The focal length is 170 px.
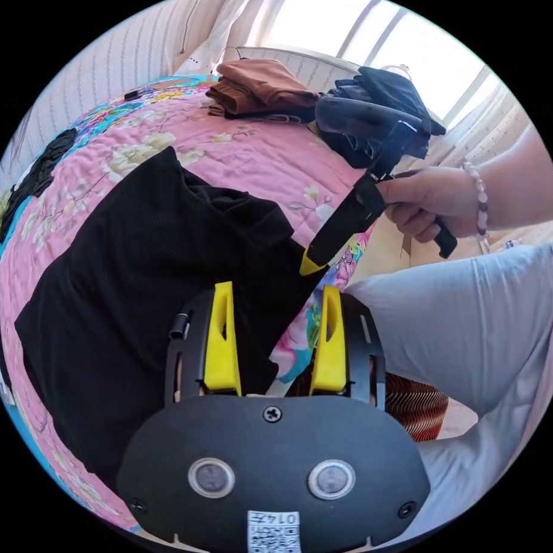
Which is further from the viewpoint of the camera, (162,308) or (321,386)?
(162,308)

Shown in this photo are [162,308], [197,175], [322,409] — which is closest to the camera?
[322,409]

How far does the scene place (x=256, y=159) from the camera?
0.299 m

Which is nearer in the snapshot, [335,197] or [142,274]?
[142,274]

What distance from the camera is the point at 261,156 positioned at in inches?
12.04

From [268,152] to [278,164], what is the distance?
0.155 feet

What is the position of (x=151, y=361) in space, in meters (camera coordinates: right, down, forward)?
(-0.146, 0.096, 0.148)

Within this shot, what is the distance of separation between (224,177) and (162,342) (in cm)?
27.2

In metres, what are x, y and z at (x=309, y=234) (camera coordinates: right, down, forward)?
(0.055, -0.071, 0.276)

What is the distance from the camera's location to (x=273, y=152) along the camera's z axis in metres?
0.321

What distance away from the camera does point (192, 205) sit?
0.212 meters

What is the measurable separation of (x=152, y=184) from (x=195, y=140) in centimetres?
18.2

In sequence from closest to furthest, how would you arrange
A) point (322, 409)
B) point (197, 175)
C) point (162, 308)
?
point (322, 409)
point (162, 308)
point (197, 175)

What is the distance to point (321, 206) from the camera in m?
0.306

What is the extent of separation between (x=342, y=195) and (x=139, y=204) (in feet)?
1.305

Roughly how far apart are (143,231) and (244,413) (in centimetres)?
24.7

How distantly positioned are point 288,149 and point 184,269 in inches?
14.22

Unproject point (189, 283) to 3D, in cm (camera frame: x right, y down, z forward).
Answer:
(-10.7, 0.8, 19.1)

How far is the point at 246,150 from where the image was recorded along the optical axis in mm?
304

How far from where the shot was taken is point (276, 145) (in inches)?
13.25

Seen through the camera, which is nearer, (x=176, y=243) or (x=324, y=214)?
(x=176, y=243)

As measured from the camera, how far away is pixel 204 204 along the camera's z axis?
21.6cm

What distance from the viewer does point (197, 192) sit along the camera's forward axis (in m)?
0.232
